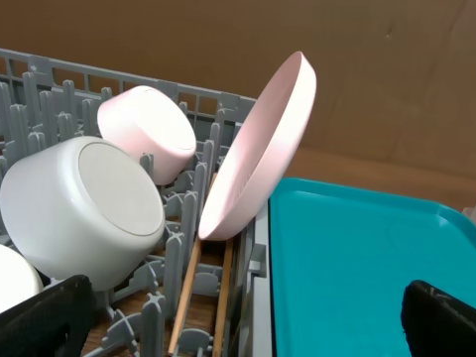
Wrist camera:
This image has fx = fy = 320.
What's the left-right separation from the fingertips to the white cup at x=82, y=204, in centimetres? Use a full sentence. The horizontal offset in the image from the tool tip to the white cup at x=82, y=204 is 10.1cm to the left.
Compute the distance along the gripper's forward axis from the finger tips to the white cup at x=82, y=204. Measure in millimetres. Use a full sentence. Looking down the gripper's axis, the fingertips are behind the white cup at x=82, y=204 by 97mm.
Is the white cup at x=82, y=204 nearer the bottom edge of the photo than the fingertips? No.
